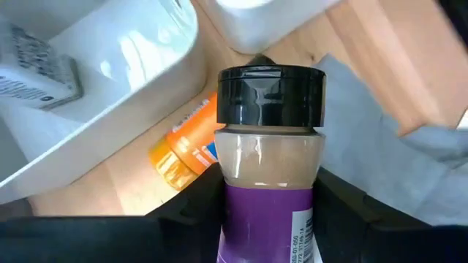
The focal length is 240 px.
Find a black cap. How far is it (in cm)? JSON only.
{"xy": [270, 94], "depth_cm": 7.8}
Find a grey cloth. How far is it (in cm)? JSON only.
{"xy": [408, 169], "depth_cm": 18.3}
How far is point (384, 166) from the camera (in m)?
0.18
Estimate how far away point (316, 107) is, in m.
0.08
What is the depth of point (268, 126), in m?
0.08
